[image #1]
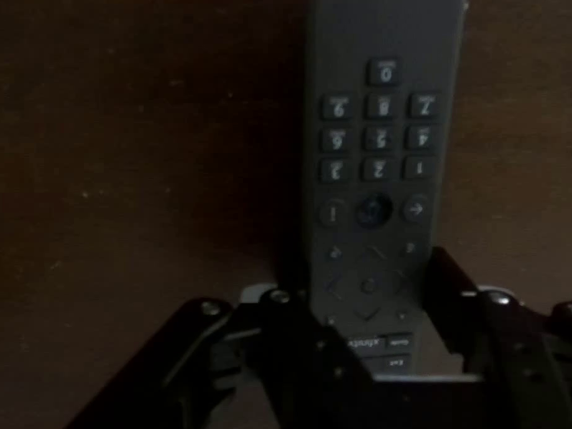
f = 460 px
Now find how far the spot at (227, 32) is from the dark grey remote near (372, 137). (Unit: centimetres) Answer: The segment joining the dark grey remote near (372, 137) and the spot at (227, 32) has a length of 5.7 cm.
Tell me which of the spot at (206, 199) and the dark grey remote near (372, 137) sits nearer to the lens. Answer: For the spot at (206, 199) versus the dark grey remote near (372, 137), closer to the camera is the dark grey remote near (372, 137).
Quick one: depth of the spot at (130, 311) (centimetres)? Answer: The depth of the spot at (130, 311) is 16.9 cm.
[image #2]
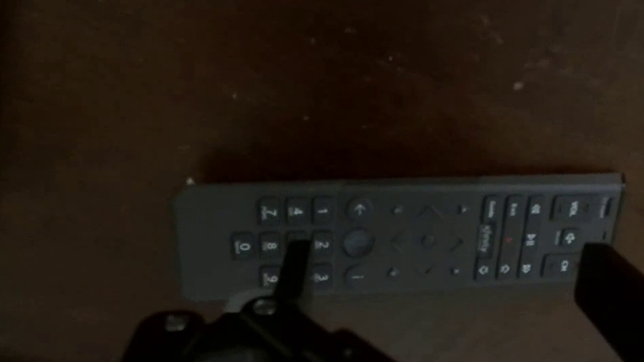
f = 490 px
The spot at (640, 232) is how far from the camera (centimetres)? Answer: The spot at (640, 232) is at a depth of 20.9 cm.
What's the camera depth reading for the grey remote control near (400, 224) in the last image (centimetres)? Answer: Relative to the camera, the grey remote control near (400, 224) in the last image sits at a depth of 18.0 cm.
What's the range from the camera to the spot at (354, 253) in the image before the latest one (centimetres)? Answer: From the lens, the spot at (354, 253) in the image before the latest one is about 14.8 cm away.
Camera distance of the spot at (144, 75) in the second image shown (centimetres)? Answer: The camera is separated from the spot at (144, 75) in the second image shown by 18.6 cm.
